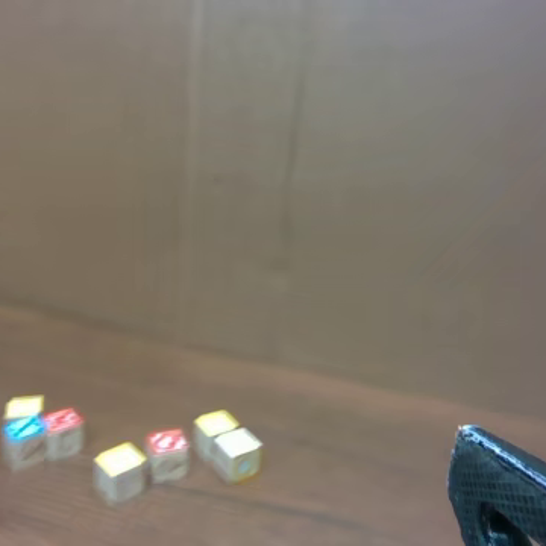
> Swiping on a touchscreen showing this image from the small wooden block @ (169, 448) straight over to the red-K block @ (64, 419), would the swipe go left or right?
left
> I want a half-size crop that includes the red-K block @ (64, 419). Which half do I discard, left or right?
right
